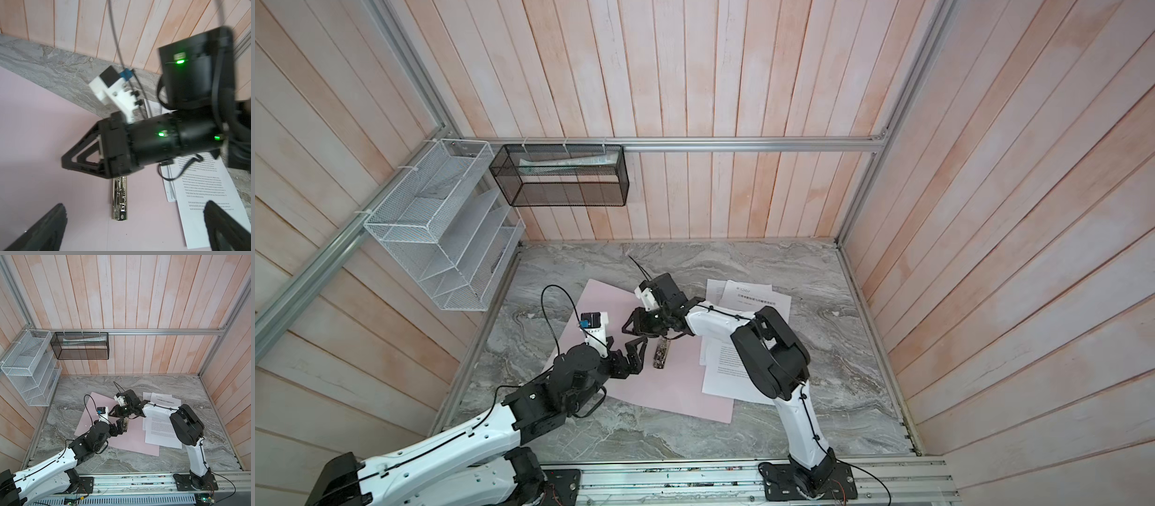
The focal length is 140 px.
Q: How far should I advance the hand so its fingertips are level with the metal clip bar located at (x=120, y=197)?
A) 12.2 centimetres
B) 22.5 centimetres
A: A) 12.2 centimetres
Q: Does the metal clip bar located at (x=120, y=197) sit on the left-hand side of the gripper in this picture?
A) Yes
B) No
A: A) Yes
